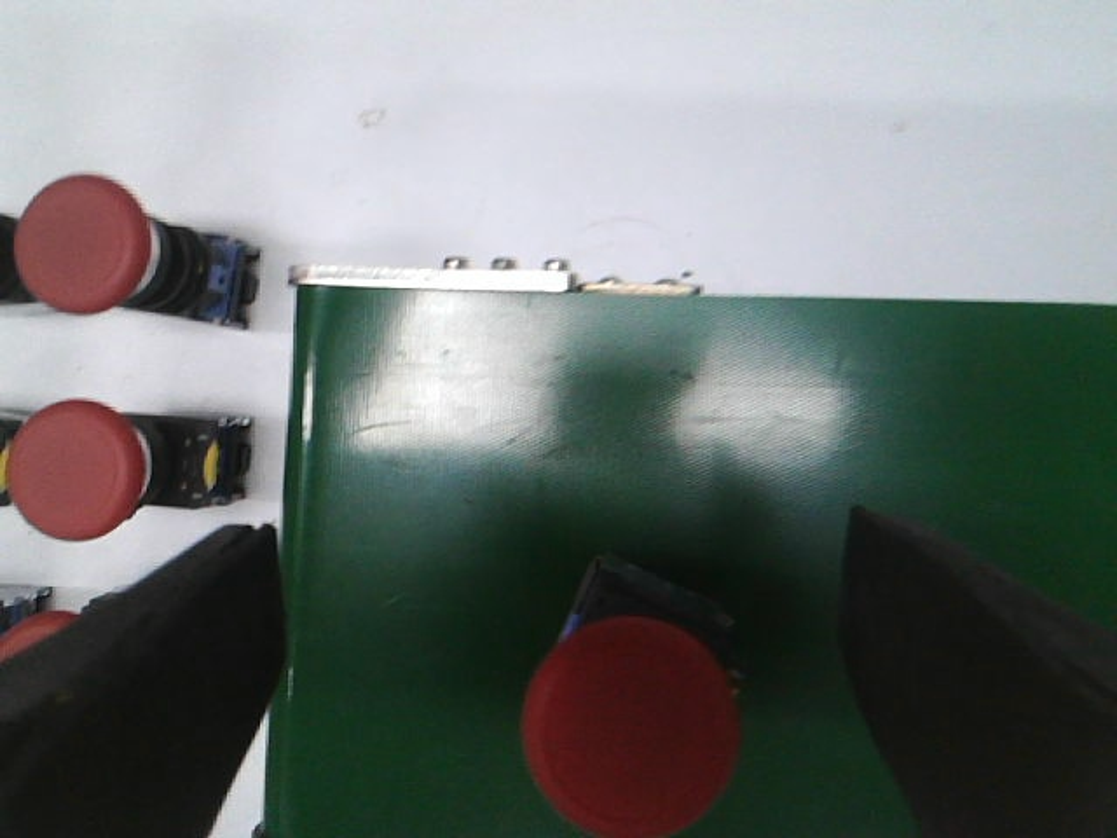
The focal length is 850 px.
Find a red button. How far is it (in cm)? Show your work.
Pixel: (630, 707)
Edge pixels: (522, 727), (739, 727)
Size in the image = 739 - 522 = 217 px
Actual size ≈ 3.7 cm
Distance from the camera = focal length × actual size / size in the image = 850 × 3.7 / 217 = 14.5 cm
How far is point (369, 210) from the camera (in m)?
0.30
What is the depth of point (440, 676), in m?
0.23
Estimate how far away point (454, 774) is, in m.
0.22
